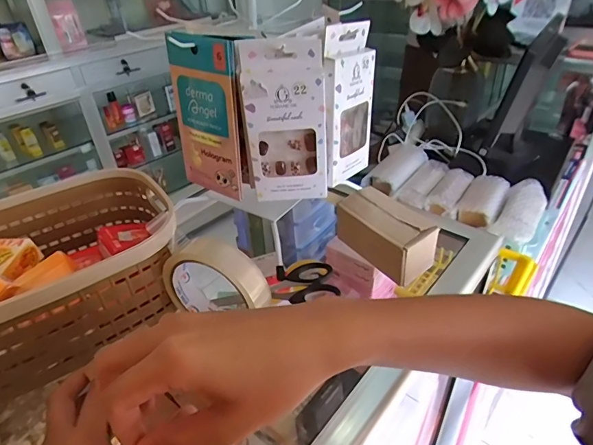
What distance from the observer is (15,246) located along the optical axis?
1.195ft

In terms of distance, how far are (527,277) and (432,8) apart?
2.237 feet

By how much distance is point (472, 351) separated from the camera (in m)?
0.256

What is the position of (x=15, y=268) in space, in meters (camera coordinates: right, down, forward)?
(-0.243, 0.040, 0.357)

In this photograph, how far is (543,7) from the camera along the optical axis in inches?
45.85

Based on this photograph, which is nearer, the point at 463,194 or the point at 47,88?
the point at 463,194

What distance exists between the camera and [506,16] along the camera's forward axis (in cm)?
102.9

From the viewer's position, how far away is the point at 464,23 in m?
1.034

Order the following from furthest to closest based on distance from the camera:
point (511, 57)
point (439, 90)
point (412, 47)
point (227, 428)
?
point (412, 47) > point (439, 90) > point (511, 57) > point (227, 428)

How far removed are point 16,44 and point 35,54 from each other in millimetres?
65

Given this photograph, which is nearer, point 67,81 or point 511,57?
point 511,57

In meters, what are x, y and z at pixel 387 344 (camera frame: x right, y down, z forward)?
(0.051, 0.068, 0.232)

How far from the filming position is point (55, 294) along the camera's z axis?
30.8 centimetres

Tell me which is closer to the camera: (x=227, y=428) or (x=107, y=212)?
(x=227, y=428)

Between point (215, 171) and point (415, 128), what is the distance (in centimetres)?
91.2

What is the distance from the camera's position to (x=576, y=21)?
3.662ft

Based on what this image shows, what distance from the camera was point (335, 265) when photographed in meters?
0.557

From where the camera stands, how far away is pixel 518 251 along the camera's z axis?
0.691 meters

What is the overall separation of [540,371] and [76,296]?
337 mm

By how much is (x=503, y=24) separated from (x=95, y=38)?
5.160 feet

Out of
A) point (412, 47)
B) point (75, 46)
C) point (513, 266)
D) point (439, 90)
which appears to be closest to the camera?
point (513, 266)

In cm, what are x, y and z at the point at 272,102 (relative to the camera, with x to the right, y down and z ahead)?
(-2.0, -10.0, 34.5)

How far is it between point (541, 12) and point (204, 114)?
120.7cm
